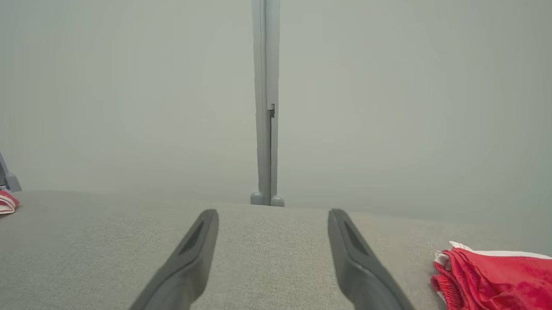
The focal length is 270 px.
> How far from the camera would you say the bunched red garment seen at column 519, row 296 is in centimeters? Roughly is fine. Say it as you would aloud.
Twenty-two centimetres
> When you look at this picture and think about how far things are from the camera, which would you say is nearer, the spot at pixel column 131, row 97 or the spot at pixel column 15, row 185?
The spot at pixel column 131, row 97
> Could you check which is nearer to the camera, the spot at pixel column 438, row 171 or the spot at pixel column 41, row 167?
The spot at pixel column 438, row 171
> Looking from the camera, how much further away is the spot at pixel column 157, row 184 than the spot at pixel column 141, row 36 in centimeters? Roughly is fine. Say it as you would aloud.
Fifteen centimetres
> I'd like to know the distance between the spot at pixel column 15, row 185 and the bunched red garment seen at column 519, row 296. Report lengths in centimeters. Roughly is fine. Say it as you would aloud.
One hundred forty-five centimetres
